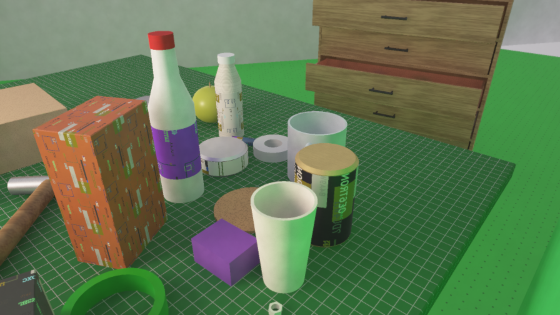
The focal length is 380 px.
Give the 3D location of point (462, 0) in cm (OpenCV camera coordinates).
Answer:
(85.0, -73.4, 177.9)

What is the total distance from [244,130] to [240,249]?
380mm

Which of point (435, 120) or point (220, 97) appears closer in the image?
point (220, 97)

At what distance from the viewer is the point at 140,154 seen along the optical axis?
433 mm

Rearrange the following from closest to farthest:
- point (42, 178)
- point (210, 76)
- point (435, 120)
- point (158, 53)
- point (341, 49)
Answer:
1. point (158, 53)
2. point (42, 178)
3. point (210, 76)
4. point (435, 120)
5. point (341, 49)

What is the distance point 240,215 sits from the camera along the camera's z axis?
0.516 meters

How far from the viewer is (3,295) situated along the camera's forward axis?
0.995 feet

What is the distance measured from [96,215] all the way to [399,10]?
1.552m

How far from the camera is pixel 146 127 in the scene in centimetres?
43.9

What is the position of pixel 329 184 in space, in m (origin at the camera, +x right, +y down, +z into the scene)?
(0.054, 0.029, 0.418)

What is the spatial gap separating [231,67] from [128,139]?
309 mm

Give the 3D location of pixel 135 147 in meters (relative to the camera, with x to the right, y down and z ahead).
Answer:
(-0.160, -0.011, 0.424)

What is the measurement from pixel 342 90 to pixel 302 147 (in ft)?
4.444

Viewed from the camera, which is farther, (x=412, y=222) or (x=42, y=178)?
(x=42, y=178)

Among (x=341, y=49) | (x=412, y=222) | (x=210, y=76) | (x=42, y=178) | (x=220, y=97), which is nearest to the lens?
(x=412, y=222)

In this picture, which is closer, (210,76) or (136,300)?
(136,300)

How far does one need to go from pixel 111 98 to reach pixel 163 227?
176 millimetres

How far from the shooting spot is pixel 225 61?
663 millimetres

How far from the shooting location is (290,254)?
1.223 ft

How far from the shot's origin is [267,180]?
0.600 metres

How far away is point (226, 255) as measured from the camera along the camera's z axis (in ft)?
1.337

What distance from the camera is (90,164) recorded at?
368mm

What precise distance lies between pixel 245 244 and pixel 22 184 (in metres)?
0.365
